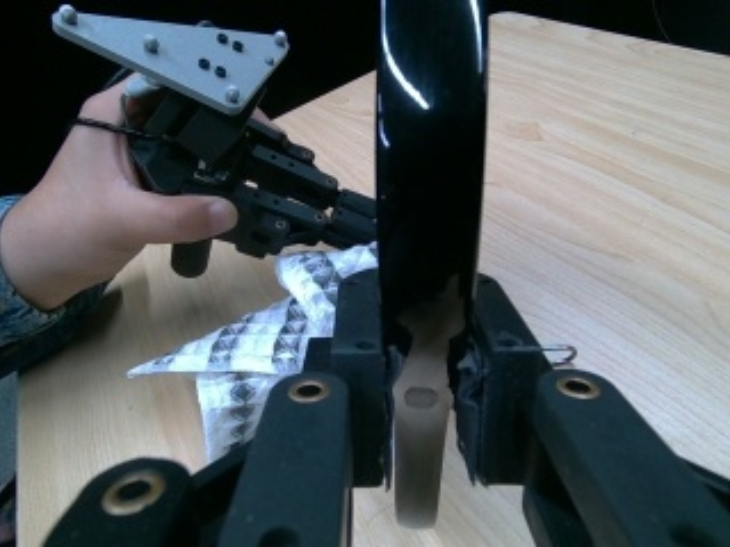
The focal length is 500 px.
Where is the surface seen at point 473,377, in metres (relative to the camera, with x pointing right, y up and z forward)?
(0.018, -0.017, 0.080)

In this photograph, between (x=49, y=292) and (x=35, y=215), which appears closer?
(x=35, y=215)

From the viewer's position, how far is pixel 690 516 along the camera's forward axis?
4.7cm

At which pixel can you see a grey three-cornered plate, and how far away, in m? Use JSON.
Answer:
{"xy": [174, 51], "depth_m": 0.194}

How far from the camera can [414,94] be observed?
2.55 inches

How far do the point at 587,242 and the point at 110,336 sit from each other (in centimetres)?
32.1

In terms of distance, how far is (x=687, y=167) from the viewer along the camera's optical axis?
32.6 centimetres

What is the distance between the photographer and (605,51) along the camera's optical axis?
468mm

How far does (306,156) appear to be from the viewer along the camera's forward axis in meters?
0.279

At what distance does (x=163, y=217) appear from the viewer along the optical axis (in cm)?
22.3

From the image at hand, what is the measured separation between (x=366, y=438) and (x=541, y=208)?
0.288 m

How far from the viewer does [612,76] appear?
43.3 cm

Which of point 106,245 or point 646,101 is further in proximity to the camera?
point 646,101

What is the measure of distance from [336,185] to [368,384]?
209 mm

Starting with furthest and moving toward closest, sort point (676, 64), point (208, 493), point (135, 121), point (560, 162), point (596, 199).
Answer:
point (676, 64) → point (560, 162) → point (596, 199) → point (135, 121) → point (208, 493)

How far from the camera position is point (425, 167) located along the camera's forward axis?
0.220 ft

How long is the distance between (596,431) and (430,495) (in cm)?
4.9

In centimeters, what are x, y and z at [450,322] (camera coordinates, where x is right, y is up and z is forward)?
(1.3, -0.8, 7.7)
